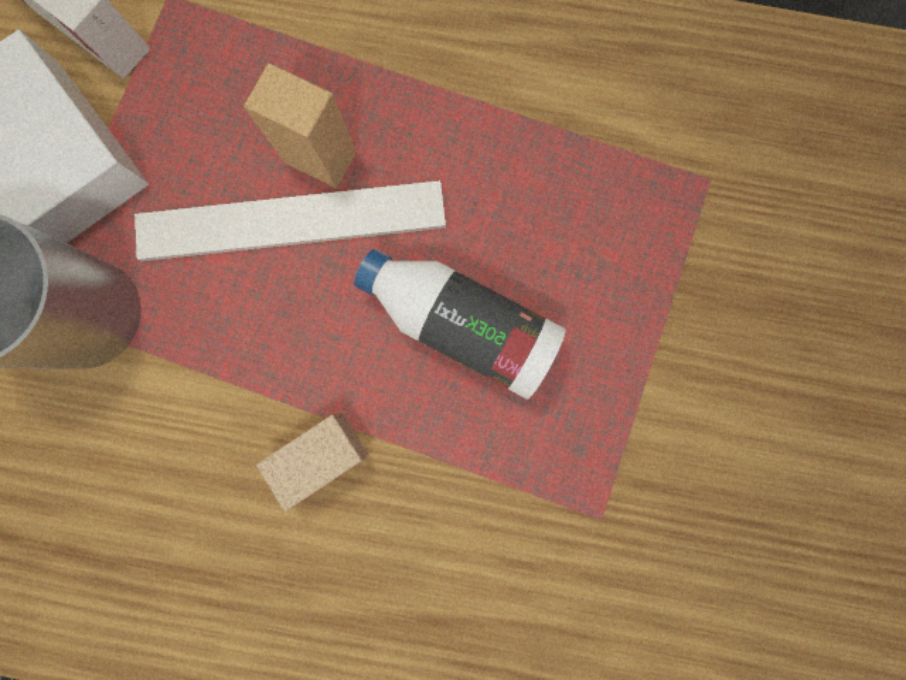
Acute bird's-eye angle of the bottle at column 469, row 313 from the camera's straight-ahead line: 61°
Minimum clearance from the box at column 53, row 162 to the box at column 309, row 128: 10.4 cm
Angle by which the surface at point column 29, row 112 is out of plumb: 90°
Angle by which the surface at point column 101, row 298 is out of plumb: 2°
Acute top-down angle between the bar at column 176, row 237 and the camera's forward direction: 84°
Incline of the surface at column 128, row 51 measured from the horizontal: 90°
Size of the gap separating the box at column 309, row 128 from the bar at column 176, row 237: 0.5 cm
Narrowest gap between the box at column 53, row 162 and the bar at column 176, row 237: 1.6 cm
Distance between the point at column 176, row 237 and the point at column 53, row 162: 8.8 cm
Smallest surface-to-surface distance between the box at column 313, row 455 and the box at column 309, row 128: 16.9 cm
